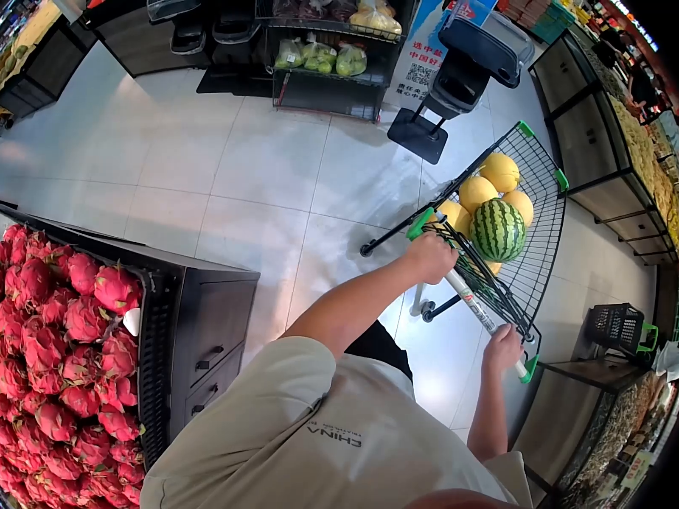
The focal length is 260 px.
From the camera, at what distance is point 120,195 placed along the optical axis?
3.958 ft

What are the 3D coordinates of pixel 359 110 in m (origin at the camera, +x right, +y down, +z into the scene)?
(0.128, -0.820, 1.331)

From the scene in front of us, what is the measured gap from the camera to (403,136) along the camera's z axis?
4.633 ft

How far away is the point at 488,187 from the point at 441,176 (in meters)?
0.53

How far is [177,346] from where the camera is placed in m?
0.52

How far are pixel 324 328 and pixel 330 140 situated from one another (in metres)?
1.25

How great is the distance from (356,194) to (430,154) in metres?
0.52

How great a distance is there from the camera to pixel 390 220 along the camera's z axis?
1.34 metres

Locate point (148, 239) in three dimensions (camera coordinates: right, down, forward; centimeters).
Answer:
(-105.7, -9.0, 117.0)

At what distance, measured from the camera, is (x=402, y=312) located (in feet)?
4.27

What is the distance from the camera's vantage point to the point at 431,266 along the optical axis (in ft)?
1.52

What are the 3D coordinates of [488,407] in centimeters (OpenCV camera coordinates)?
(30.0, 29.3, 38.4)

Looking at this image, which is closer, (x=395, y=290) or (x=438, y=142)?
(x=395, y=290)

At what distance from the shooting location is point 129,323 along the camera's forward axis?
0.37 meters

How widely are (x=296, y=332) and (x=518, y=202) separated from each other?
98.2 cm

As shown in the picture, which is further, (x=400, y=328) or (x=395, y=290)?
(x=400, y=328)

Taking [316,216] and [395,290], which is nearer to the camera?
[395,290]

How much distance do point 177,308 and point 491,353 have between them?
69.9cm

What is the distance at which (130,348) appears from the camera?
0.36m

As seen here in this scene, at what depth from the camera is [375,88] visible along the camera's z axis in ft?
4.37

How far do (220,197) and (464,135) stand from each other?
148.2 cm
